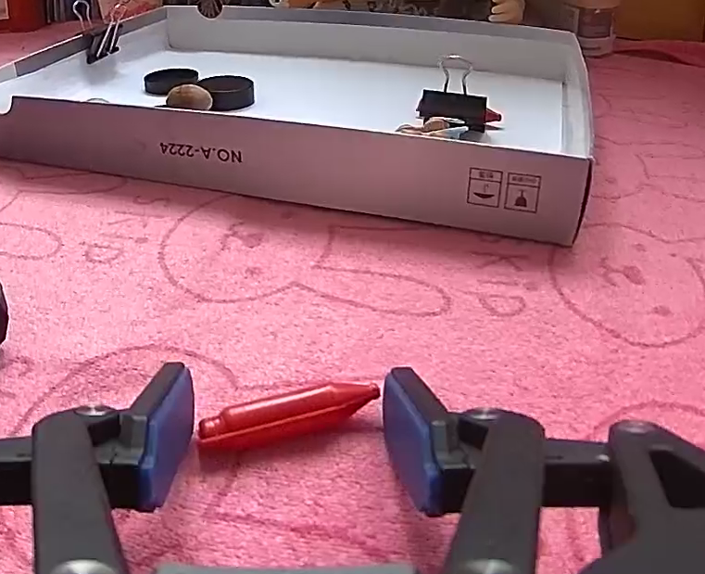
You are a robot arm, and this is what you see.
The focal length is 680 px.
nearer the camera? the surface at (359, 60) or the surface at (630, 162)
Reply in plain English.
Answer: The surface at (630, 162), by the look of it.
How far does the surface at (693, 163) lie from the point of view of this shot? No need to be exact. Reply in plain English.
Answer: I'd say 33 centimeters.
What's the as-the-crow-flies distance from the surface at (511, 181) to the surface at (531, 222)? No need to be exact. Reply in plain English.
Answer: Straight line: 2 centimeters.
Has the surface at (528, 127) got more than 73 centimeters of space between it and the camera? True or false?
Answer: False.
